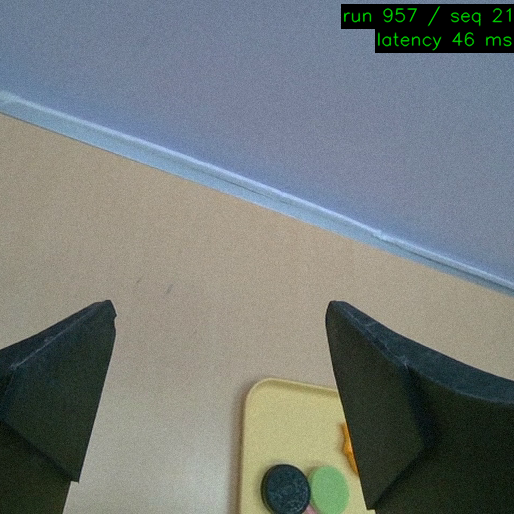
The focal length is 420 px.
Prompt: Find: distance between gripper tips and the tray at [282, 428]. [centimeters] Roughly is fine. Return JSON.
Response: {"estimate_cm": 32}

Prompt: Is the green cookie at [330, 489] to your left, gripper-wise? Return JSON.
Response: {"estimate": false}

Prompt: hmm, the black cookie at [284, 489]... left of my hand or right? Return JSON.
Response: {"estimate": "right"}

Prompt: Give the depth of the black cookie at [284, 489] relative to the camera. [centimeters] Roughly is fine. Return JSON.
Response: {"estimate_cm": 39}

